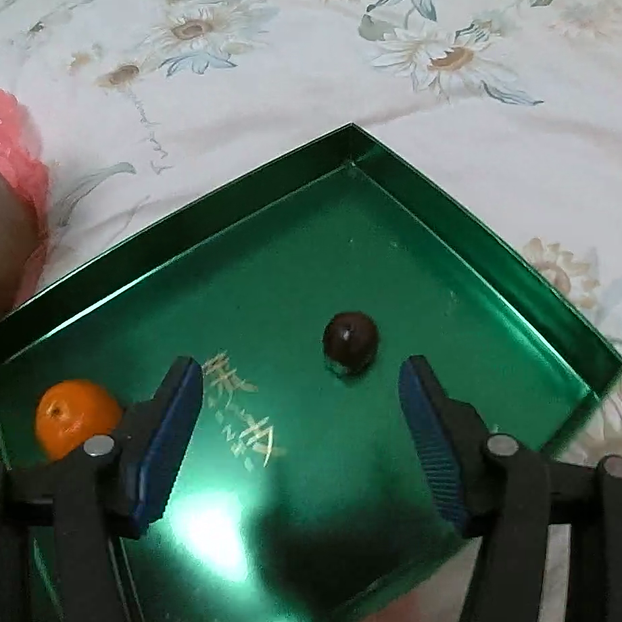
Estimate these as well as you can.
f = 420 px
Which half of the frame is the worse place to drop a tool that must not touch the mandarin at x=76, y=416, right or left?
left
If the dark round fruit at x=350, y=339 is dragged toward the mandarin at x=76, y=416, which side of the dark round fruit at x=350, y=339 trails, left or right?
right
